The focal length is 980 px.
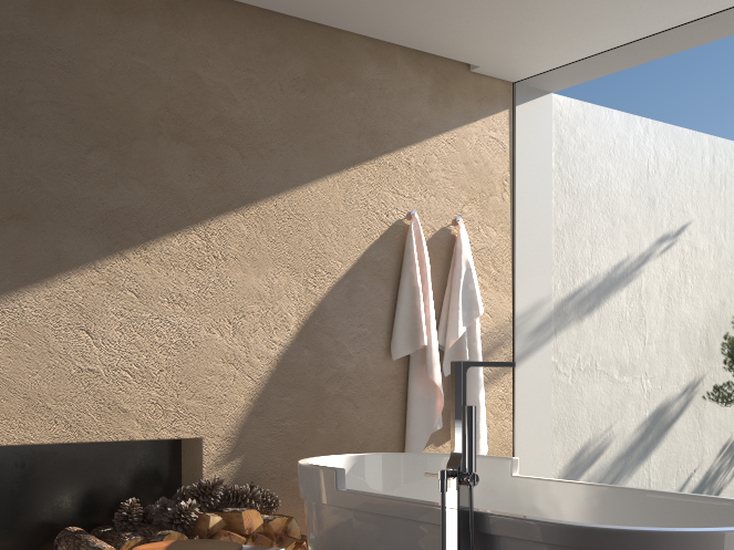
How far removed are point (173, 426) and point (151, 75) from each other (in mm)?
1757

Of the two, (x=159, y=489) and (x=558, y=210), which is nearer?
(x=159, y=489)

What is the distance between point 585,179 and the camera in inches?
272

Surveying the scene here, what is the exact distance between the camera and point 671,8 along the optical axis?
17.2 feet

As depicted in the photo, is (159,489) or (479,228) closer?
(159,489)

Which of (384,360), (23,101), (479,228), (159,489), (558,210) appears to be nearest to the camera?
(23,101)

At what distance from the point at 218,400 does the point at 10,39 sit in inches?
77.0

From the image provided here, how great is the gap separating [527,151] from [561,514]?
134 inches

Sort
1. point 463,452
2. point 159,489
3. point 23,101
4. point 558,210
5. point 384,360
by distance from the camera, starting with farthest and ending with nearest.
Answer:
point 558,210 > point 384,360 > point 159,489 > point 23,101 > point 463,452

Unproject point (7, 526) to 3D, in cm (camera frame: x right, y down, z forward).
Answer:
(-172, 120, 469)

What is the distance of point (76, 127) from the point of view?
191 inches

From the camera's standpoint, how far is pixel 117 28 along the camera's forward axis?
16.5 feet

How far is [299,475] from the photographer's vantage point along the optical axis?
373cm

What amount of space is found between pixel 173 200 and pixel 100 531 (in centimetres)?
169

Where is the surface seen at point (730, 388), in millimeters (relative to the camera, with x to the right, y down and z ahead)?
(2700, 839, 7094)

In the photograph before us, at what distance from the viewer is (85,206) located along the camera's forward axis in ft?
15.9

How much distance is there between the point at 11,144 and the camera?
184 inches

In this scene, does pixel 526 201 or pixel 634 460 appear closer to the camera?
pixel 526 201

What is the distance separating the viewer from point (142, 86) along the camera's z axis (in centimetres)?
507

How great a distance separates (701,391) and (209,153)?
4.39 m

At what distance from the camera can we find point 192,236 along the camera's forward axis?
5.14m

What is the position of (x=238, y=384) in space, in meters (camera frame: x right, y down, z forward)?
(-0.68, 0.58, 5.20)

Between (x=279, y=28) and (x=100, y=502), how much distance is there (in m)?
2.71
